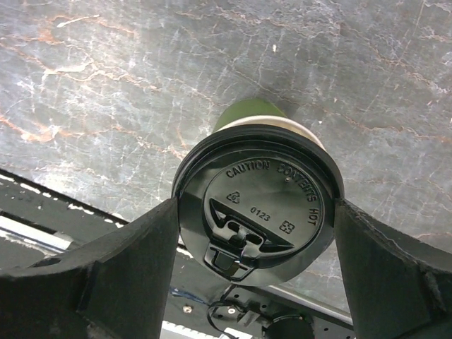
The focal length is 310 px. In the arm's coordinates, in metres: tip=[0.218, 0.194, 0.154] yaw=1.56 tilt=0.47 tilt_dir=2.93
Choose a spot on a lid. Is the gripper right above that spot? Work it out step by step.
Lid: at (258, 187)
Where the gripper would land: (256, 204)
Gap right in the image ≈ 0.001 m
Gap up in the image ≈ 0.009 m
Image right, in the arm's axes = (cos(yaw), sin(yaw)) = (cos(1.56), sin(1.56)) = (0.011, 1.000)
Image up, in the arm's axes = (-sin(yaw), cos(yaw)) = (-1.000, 0.011)
Move = gap right × image right + gap up × image up = 0.001 × (0.011, 1.000) + 0.009 × (-1.000, 0.011) = (-0.009, 0.001) m
New position = tip + move = (0.218, 0.194) + (-0.009, 0.001) = (0.209, 0.195) m
Distance to move = √((-0.009)² + 0.001²) = 0.009 m
Lined up (within 0.02 m)? 0.009 < 0.02, so yes
